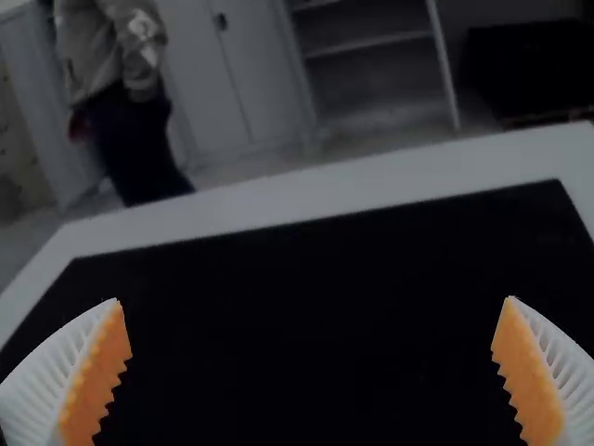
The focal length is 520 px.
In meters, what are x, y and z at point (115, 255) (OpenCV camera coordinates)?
(-0.383, 0.048, 0.985)

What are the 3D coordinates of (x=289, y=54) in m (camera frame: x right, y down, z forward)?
(-0.101, -1.225, 3.356)

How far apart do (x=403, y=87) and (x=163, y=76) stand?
1.844 m

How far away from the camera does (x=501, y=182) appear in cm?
84.5

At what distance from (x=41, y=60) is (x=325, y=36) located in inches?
93.78

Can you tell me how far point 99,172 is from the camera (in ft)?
14.104

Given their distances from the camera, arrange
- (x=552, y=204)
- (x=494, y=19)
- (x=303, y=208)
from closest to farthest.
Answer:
(x=552, y=204), (x=303, y=208), (x=494, y=19)

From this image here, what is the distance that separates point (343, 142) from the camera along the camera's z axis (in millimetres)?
3501

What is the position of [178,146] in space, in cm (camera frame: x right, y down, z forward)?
(-98.6, -67.9, 390.9)

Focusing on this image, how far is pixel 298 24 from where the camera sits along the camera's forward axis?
3636 millimetres

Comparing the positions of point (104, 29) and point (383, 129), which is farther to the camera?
point (383, 129)

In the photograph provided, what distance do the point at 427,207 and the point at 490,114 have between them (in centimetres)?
278.2

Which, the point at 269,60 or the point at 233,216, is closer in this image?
the point at 233,216

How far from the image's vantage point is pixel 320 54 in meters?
3.729

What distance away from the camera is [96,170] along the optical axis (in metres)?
4.264

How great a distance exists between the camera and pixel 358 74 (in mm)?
3765

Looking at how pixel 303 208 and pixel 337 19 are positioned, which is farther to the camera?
pixel 337 19

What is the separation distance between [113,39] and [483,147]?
1212mm

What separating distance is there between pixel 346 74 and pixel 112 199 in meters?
2.168

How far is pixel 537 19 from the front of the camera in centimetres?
333.9

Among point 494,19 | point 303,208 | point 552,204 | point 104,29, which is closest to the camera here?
point 552,204

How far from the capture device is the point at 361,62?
146.10 inches

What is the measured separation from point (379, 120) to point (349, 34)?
714mm
